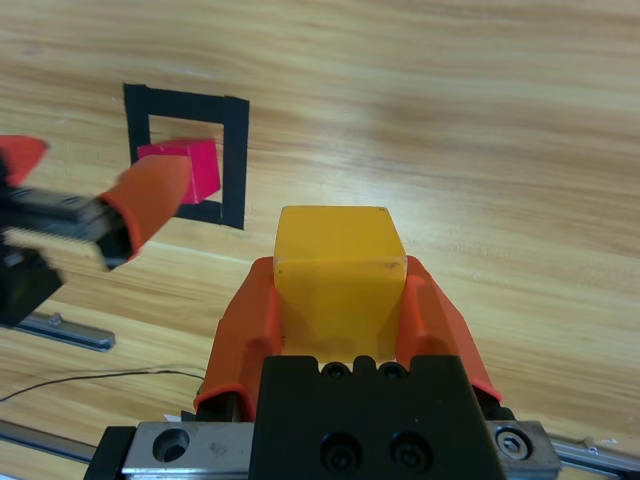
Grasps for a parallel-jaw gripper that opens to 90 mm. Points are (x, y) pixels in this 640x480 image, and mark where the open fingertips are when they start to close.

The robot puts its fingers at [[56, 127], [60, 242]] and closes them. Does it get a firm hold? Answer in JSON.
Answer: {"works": true}

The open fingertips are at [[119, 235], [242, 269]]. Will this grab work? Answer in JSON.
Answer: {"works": false, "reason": "finger_hits_object"}

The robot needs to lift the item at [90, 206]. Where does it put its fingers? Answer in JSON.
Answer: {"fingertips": [[39, 138], [93, 284]]}

